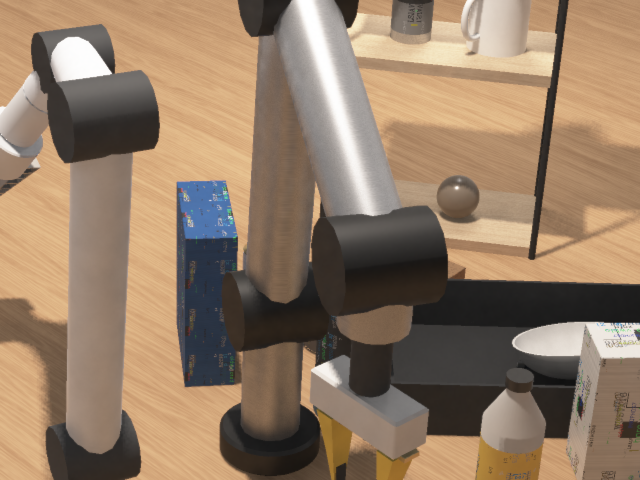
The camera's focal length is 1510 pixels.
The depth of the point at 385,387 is 4.8 ft.
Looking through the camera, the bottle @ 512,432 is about 5.4 ft away.
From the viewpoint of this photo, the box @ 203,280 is 6.1 ft away.
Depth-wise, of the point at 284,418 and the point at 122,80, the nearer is the point at 122,80.
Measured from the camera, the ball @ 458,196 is 7.6 ft away.
